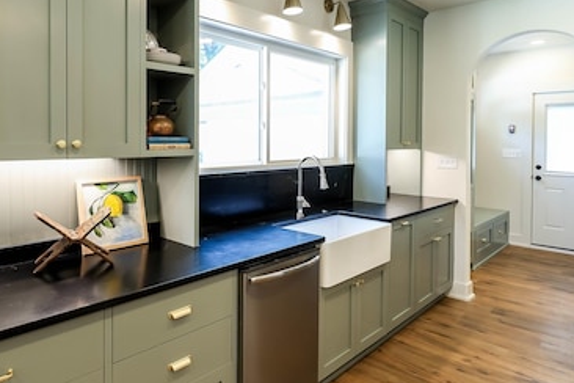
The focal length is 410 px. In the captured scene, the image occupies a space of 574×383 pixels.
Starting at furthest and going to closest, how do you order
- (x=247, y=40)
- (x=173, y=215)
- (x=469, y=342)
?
1. (x=469, y=342)
2. (x=247, y=40)
3. (x=173, y=215)

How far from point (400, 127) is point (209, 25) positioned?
6.54 feet

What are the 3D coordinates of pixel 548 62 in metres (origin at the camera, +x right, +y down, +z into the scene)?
(3.17, -1.66, 5.72)

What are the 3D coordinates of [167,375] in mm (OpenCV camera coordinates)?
(-461, 678, 1545)

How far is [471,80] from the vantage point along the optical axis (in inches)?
151

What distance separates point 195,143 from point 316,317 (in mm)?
1100

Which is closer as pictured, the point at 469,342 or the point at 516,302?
the point at 469,342

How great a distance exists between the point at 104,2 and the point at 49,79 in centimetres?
39

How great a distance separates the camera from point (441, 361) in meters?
2.95

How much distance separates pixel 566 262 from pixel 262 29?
4610 mm

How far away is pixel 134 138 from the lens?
5.40ft

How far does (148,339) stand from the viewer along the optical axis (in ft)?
4.77

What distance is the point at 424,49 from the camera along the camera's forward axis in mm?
3985

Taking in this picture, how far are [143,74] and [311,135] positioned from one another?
1.96 meters

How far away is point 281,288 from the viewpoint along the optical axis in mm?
1998

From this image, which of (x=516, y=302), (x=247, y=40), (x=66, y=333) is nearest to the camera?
(x=66, y=333)

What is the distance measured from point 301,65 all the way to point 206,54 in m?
1.00

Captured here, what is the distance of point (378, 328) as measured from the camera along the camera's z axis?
2949mm

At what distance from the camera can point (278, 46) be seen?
296 cm

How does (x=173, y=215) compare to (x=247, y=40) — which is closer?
(x=173, y=215)

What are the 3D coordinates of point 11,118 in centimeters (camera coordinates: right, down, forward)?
(-96, -25, 126)

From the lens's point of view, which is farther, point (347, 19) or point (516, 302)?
point (516, 302)

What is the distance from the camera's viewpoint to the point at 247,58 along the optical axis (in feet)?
9.06
